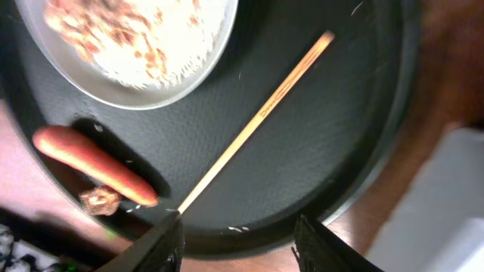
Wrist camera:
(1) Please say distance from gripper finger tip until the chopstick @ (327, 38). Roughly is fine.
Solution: 15 cm
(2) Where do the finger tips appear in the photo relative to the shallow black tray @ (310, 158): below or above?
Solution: below
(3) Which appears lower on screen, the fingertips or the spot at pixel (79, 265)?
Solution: the spot at pixel (79, 265)
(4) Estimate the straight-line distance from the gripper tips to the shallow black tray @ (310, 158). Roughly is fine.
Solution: 12 cm
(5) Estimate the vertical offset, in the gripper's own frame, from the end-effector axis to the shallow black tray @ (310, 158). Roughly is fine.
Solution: down 3 cm
